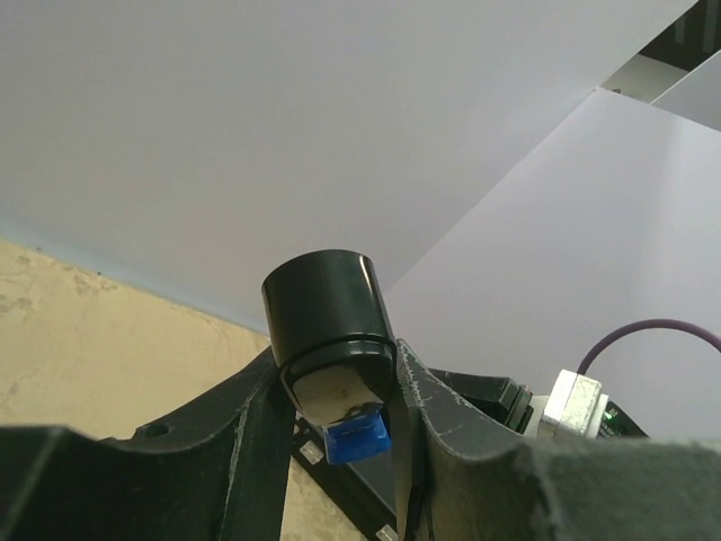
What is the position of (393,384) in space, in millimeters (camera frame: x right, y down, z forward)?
(7, 29, 117)

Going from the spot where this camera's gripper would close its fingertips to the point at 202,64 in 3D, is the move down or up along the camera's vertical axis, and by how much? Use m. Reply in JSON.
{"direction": "up", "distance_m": 0.297}

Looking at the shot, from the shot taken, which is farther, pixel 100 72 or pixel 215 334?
pixel 215 334

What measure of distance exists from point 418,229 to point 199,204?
49.9cm

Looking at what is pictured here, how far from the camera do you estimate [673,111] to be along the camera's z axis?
96.1cm

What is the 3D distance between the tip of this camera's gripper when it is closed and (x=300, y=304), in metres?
0.05

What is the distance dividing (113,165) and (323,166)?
0.32 metres

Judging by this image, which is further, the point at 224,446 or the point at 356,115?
the point at 356,115

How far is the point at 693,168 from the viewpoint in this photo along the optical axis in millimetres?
822

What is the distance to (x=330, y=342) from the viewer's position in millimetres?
102

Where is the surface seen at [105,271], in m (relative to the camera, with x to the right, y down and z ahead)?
(-0.398, -0.005, 0.661)

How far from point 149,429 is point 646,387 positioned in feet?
2.83

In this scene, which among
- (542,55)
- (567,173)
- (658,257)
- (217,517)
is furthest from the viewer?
(567,173)

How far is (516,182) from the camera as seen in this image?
1019 mm

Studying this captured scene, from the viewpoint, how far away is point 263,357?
11.8 cm

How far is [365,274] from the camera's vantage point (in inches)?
4.24

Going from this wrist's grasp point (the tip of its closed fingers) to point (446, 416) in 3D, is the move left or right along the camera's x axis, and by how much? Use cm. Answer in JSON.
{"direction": "right", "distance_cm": 2.3}

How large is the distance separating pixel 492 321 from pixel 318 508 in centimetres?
51.4

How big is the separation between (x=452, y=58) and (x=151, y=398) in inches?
27.73

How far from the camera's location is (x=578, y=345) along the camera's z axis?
0.83 metres

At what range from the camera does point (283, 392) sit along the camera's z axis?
0.11m

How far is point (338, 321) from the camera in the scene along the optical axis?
4.00 inches

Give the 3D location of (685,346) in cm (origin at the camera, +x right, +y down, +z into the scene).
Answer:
(53.7, 12.2, 73.4)

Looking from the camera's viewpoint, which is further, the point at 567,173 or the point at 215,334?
the point at 567,173

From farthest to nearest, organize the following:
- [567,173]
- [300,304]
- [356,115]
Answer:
[567,173] → [356,115] → [300,304]

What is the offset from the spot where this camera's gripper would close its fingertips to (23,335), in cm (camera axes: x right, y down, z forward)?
(-36.0, 4.1, 31.6)

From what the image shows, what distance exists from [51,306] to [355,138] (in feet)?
1.68
